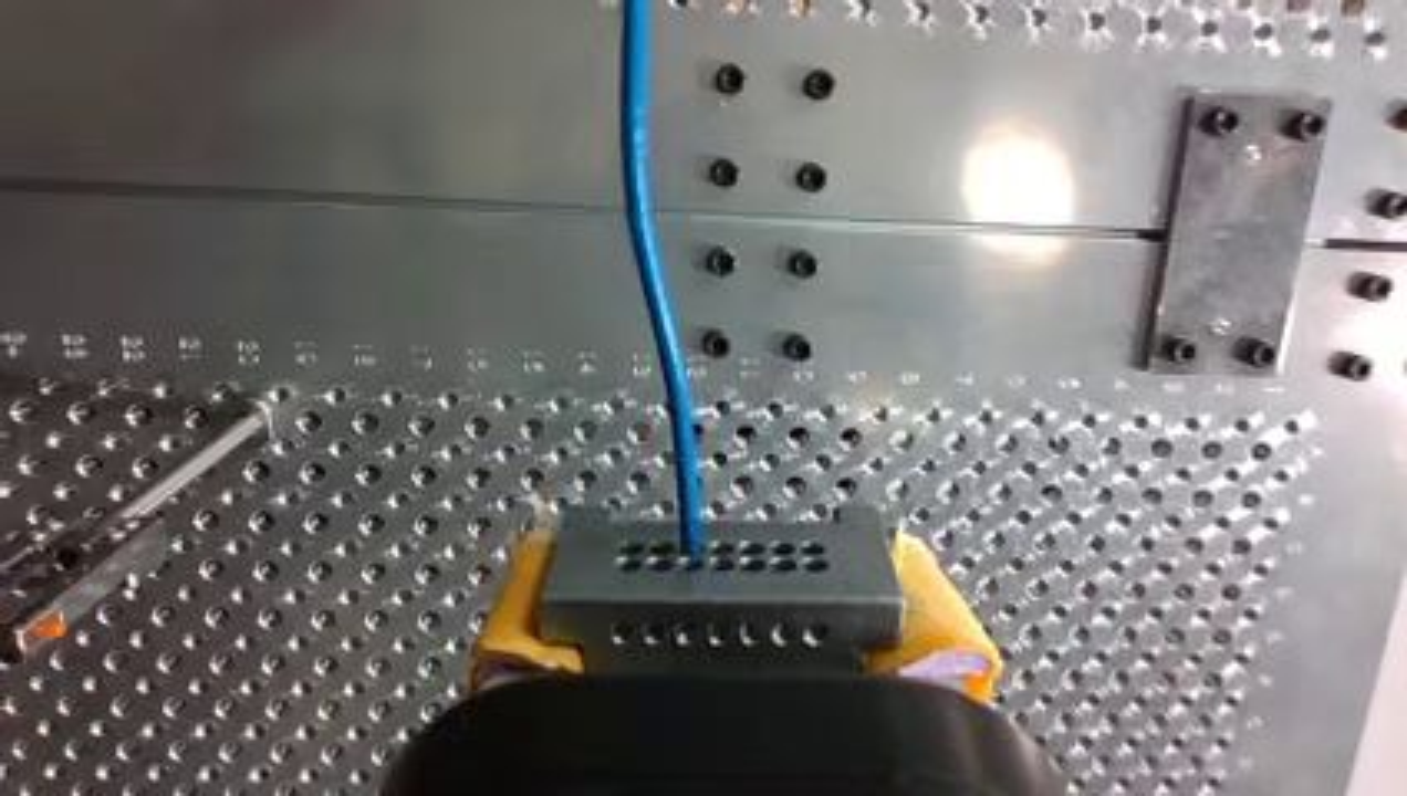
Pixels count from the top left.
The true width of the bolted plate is 5.1 cm.
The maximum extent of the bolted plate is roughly 9.9 cm.
